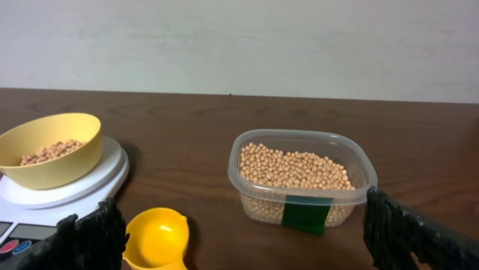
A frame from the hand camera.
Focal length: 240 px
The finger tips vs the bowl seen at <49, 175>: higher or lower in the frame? lower
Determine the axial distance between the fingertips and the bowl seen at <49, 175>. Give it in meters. 0.150
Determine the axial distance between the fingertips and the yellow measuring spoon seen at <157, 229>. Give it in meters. 0.118
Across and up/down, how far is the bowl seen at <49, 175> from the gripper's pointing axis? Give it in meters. left by 0.210, down by 0.081
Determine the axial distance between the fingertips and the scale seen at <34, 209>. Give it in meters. 0.143
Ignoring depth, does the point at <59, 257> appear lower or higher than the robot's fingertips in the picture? lower
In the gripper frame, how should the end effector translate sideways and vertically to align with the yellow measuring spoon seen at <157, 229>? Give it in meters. left by 0.085, down by 0.126
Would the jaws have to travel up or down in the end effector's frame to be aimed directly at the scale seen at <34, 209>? down
